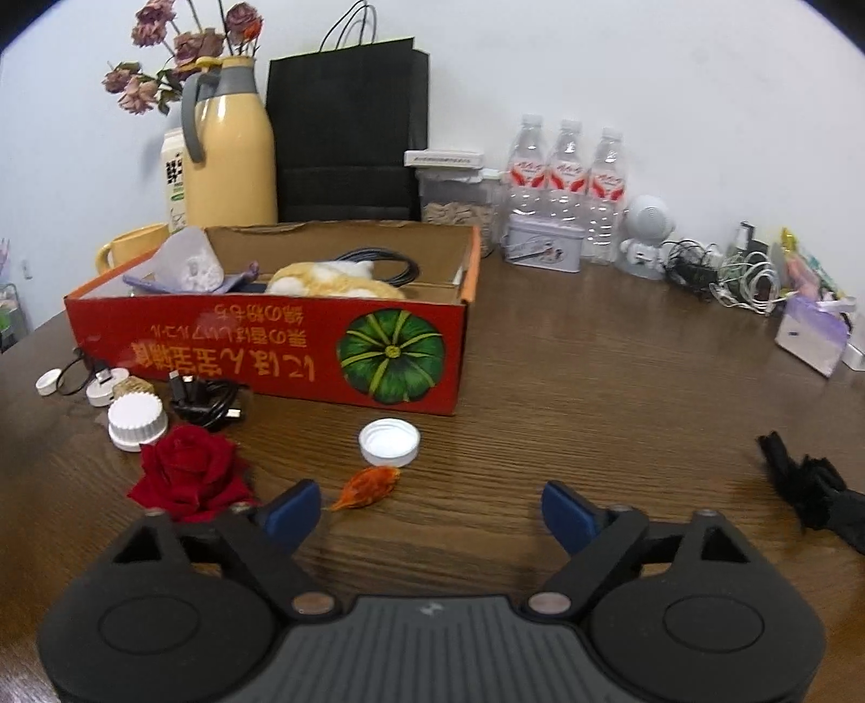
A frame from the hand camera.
Which is further into the scene, the plush toy or the red fabric flower @ column 193, row 469? Return JSON. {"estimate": "plush toy"}
i wonder if the orange candy @ column 371, row 484 is wider than 0.031m
Return JSON. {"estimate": false}
Length of the orange candy @ column 371, row 484 (m)? A rough figure will do. Return JSON. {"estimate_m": 0.03}
